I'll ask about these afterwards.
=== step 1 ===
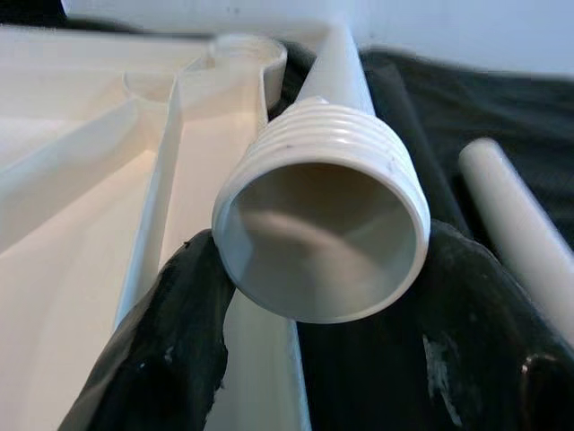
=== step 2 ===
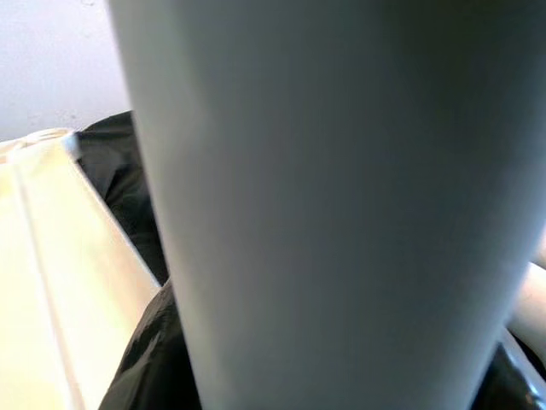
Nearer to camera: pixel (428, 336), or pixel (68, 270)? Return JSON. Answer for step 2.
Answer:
{"result": "pixel (428, 336)"}
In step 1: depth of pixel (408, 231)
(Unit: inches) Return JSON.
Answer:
{"result_in": 3.0}
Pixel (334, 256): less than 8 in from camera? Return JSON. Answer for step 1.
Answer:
{"result": true}
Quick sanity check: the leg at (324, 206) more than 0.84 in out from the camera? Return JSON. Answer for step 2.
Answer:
{"result": true}
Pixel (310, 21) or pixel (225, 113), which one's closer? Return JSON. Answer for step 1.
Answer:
{"result": "pixel (225, 113)"}
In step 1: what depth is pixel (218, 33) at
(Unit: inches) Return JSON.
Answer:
{"result_in": 13.7}
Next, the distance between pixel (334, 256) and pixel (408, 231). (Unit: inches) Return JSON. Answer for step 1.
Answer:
{"result_in": 0.9}
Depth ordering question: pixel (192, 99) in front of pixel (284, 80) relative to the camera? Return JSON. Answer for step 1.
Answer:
{"result": true}
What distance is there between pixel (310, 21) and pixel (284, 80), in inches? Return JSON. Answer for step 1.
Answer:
{"result_in": 3.7}
